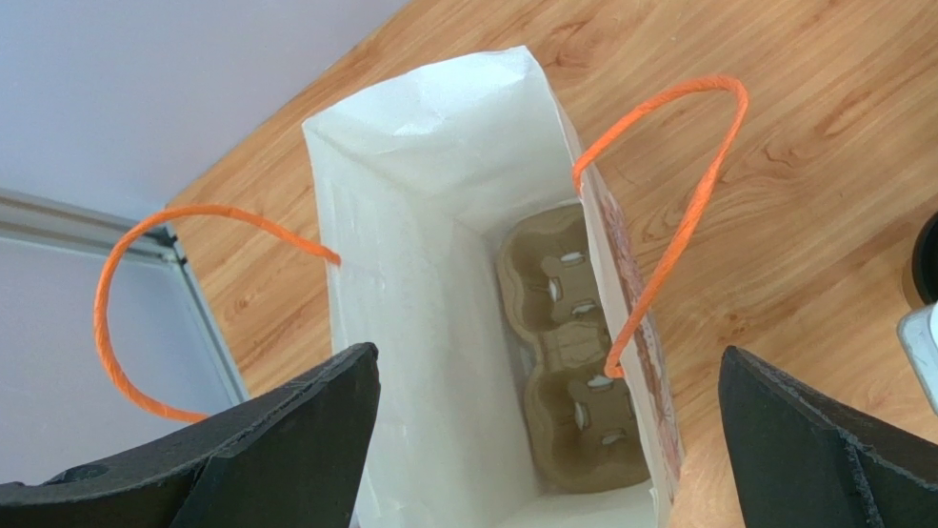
The paper bag at pixel <419, 221>, left or right of the fingertips, and how much (meters)? left by 0.079
What's the distance between the gripper's fingertips and the moulded pulp carrier at pixel <576, 407> (meters)? Number only. 0.345
What distance along the pointing axis separates the jaws from the paper bag at pixel <419, 221> (meters)? Number only. 0.182
